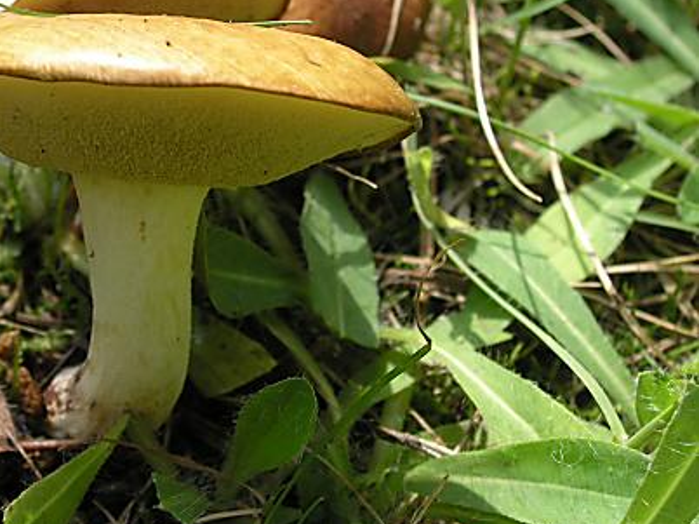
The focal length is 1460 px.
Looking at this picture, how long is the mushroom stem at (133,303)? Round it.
about 4 cm
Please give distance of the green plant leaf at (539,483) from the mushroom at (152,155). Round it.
about 9 cm
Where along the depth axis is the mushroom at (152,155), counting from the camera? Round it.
about 23 cm
